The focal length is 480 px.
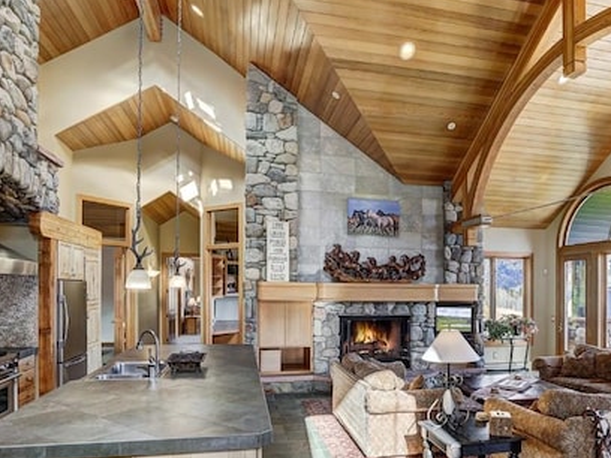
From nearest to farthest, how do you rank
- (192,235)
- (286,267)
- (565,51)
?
1. (565,51)
2. (286,267)
3. (192,235)

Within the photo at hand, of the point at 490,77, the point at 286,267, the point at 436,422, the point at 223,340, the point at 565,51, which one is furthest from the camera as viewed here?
the point at 223,340

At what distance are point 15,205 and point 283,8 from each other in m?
3.89

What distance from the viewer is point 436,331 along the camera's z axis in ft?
27.5

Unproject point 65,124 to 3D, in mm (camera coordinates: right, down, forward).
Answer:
(-3738, -1615, 7976)

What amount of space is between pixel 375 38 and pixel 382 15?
330 mm

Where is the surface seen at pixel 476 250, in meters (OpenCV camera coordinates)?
(3.22, 0.41, 8.66)

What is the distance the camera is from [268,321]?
8025mm

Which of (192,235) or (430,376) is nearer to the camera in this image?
(430,376)

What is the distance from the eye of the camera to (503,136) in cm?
694

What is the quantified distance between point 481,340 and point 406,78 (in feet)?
16.0

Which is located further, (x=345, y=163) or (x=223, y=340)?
(x=223, y=340)

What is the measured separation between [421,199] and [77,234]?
18.5 ft

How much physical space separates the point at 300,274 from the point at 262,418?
18.2 feet

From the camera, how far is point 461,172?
27.2ft

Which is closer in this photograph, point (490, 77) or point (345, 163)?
point (490, 77)

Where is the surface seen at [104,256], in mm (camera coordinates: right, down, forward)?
(-4510, 653, 11248)

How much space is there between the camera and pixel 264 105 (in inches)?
320

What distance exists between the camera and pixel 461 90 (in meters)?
6.74

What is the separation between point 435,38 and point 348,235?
11.7ft

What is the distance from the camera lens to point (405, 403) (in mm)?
4573

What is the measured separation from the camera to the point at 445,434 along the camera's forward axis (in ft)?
12.0

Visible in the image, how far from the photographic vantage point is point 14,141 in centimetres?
523
